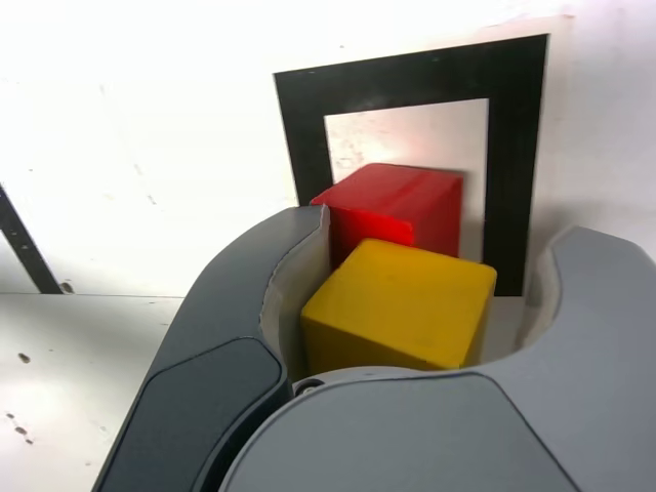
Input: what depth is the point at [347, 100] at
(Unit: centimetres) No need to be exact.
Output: Roughly 15 cm.
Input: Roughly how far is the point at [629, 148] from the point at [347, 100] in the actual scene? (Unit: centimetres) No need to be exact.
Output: Roughly 10 cm.
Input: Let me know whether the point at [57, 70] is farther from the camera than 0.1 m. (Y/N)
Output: Y.
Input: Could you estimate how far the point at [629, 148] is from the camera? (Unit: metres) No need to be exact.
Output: Roughly 0.14 m.
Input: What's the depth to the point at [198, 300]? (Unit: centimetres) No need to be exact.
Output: Roughly 8 cm.
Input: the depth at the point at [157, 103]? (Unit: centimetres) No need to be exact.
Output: Roughly 17 cm.
